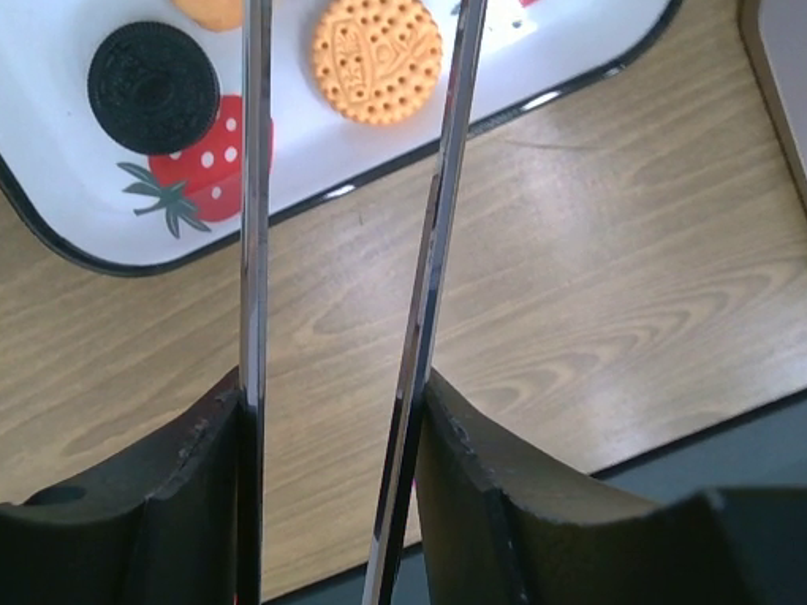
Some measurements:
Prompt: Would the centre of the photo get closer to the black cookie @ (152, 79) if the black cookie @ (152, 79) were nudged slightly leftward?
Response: no

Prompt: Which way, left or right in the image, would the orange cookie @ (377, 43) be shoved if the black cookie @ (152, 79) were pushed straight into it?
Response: right

